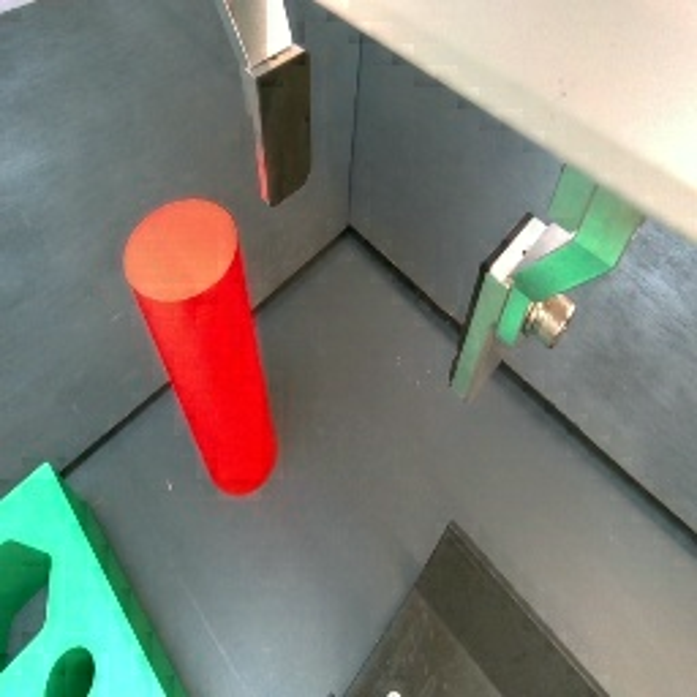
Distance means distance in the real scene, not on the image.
range point (613, 439) to point (167, 336) = 29.3 centimeters
point (284, 355) depth value = 34.9 centimeters
sensor-to-point (613, 439) distance = 29.6 centimeters
point (341, 417) range from camera = 32.3 centimeters
point (167, 336) camera distance = 18.8 centimeters
